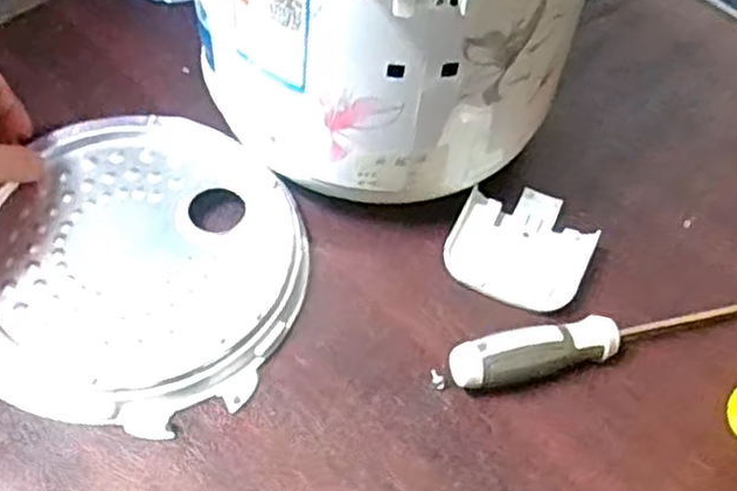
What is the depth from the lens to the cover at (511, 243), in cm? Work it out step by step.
Edges: (454, 222), (584, 276)
Physical span parallel to the image plane ≈ 8.1 cm
Span in pixels = √((584 − 454)² + (276 − 222)²) = 141 px
Focal length ≈ 800 px
Depth = focal length × physical span / span in pixels = 800 × 8.1 / 141 = 46.0 cm
